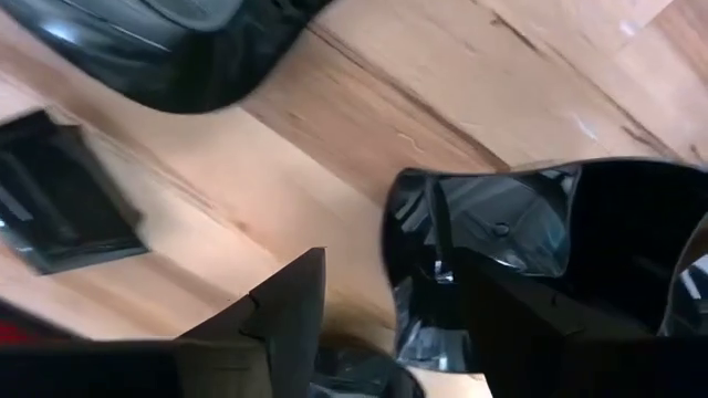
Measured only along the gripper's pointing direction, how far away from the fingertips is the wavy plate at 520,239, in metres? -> around 0.025 metres
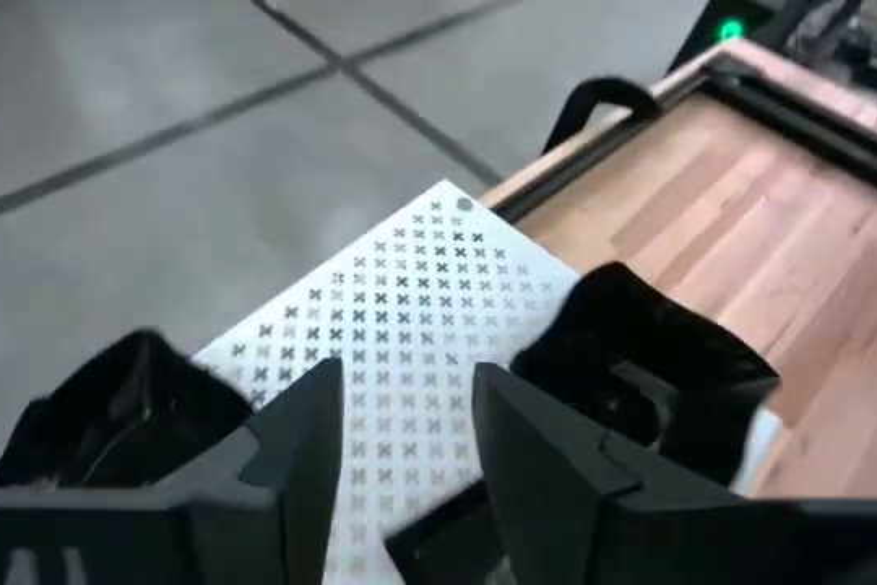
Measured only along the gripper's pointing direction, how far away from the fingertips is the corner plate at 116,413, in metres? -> around 0.067 metres
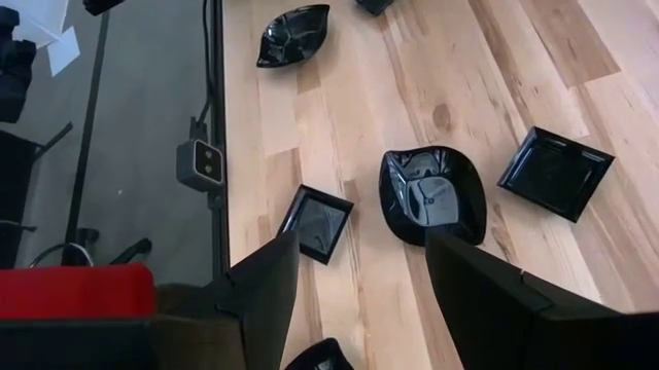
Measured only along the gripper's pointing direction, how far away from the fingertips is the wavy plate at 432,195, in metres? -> around 0.169 metres
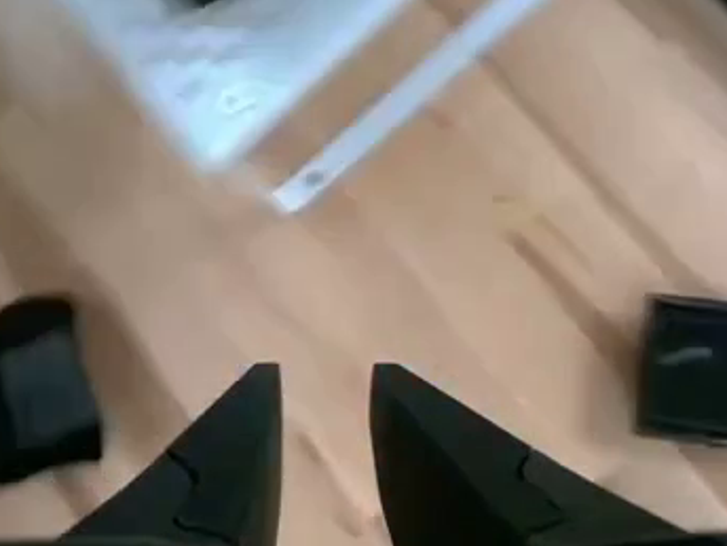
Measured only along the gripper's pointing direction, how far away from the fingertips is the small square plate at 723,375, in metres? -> around 0.161 metres
